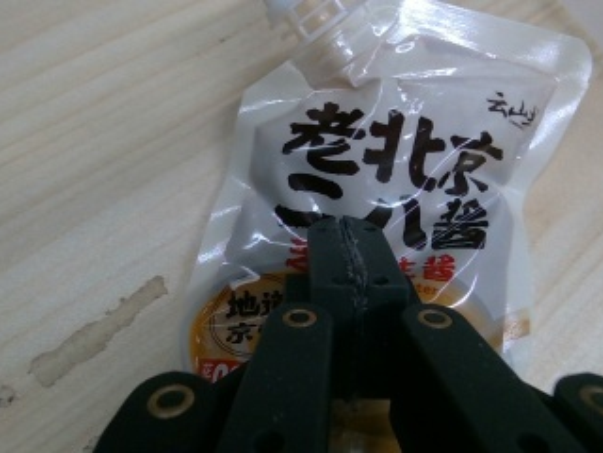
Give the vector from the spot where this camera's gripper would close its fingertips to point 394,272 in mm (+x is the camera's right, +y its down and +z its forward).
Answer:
(8, 1, -34)

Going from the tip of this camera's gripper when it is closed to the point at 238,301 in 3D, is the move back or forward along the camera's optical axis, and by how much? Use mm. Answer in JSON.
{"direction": "back", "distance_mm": 23}

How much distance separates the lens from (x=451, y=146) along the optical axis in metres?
0.099

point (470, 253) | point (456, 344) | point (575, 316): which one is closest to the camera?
point (456, 344)

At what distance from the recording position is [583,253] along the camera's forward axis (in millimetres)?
119

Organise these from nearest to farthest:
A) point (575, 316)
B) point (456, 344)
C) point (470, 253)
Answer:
point (456, 344) < point (470, 253) < point (575, 316)

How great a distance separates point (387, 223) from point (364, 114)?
0.093ft

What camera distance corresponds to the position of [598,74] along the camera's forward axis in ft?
0.443

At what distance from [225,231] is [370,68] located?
0.056 meters

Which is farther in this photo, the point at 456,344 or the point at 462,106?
the point at 462,106

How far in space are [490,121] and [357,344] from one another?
0.221ft

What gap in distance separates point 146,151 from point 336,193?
6.1cm

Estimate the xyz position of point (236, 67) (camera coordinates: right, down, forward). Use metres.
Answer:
(-0.021, -0.051, 0.131)

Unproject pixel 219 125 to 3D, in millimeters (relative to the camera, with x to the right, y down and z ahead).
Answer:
(-25, -31, 125)

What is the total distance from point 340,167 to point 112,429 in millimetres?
70

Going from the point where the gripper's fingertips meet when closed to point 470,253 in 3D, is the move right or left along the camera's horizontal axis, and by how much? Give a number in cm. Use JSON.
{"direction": "right", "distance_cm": 2.8}

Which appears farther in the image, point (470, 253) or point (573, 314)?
point (573, 314)

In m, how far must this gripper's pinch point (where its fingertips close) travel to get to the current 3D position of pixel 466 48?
0.068

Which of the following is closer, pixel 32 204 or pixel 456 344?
pixel 456 344

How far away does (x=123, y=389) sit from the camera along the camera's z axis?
0.104 metres

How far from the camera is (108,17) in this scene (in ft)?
0.439

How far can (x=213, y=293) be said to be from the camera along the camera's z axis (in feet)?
0.305

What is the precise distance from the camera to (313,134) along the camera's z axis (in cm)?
10.0

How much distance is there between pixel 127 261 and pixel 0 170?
1.84 inches

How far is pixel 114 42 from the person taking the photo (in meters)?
0.131

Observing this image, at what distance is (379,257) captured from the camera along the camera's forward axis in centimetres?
8.4

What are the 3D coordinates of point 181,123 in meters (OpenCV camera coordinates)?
(-0.036, -0.031, 0.124)
